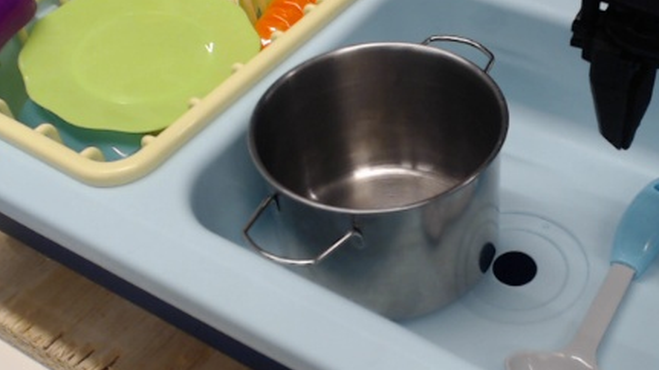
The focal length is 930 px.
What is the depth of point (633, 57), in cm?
30.1
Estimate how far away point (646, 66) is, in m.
0.33
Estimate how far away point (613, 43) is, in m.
0.30
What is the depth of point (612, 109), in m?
0.32
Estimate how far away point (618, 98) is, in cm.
31.5
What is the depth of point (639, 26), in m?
0.31
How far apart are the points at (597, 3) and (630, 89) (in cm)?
3.0
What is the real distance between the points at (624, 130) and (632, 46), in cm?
3.6
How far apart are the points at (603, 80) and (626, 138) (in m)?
0.03
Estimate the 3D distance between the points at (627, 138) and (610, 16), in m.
0.05
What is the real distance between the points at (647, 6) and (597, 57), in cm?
2.5
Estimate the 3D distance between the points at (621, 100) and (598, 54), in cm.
2.1
